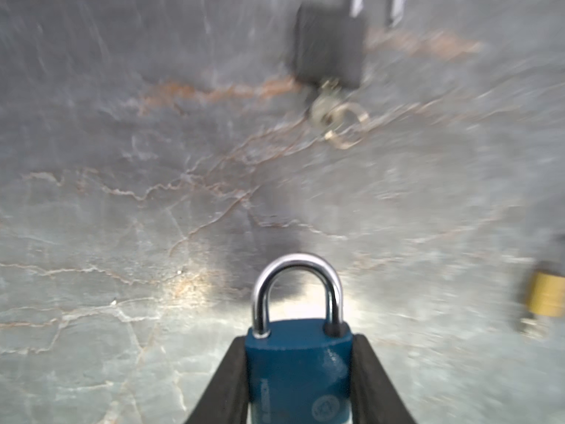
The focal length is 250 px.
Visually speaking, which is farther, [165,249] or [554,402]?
[554,402]

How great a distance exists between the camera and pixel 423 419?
0.160 metres

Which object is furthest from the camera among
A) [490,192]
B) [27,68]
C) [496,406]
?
[496,406]

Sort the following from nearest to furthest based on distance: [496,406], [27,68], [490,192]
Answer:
1. [27,68]
2. [490,192]
3. [496,406]

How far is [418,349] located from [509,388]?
0.269 feet

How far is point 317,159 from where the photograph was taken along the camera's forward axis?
0.416 feet

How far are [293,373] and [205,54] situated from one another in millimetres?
127

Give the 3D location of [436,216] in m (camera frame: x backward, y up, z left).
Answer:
(-0.139, -0.003, -0.089)

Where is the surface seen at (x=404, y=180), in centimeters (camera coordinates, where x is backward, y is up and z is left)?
(-13.4, 1.6, -6.7)

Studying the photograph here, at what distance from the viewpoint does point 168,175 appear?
120mm

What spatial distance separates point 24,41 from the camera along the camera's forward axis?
0.351 feet

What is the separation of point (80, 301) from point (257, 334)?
0.097 meters

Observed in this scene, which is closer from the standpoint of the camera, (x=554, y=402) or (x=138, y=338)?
(x=138, y=338)

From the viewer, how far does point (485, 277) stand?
5.87 inches

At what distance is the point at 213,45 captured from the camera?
0.375 ft

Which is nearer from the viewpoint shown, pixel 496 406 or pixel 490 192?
pixel 490 192

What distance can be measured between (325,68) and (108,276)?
13.8cm

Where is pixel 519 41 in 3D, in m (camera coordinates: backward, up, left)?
(-0.129, 0.088, -0.130)

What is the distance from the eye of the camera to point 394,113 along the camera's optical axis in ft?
0.419

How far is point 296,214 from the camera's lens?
0.130m

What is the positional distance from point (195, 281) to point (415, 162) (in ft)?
0.431

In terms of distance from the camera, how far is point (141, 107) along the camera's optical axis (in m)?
0.115

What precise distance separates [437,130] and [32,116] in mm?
193
